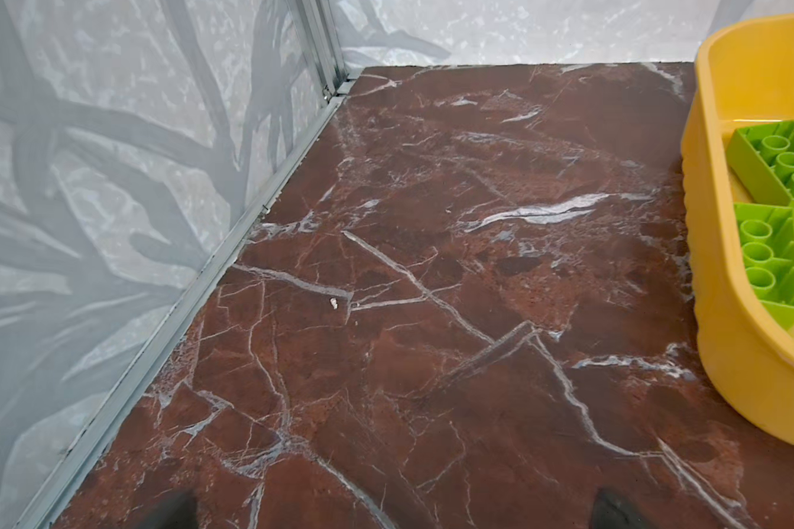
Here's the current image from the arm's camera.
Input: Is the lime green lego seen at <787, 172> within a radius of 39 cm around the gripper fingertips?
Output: Yes.
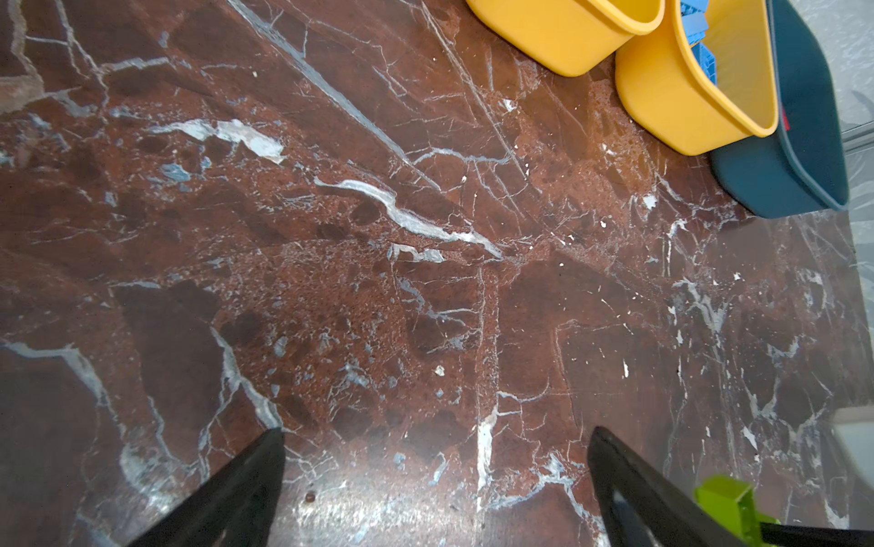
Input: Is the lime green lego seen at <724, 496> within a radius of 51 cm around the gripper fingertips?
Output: Yes.
